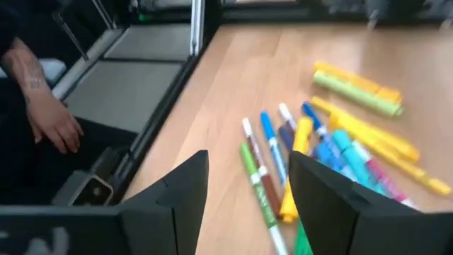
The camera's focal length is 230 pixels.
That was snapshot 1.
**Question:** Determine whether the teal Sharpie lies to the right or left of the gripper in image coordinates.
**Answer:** Right.

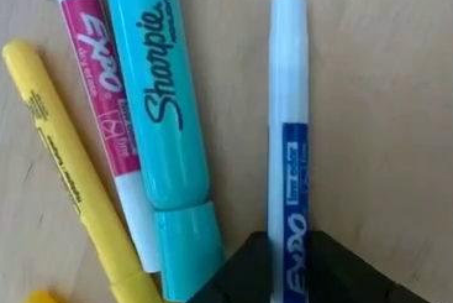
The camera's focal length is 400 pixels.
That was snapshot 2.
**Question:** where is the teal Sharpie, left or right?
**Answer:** Left.

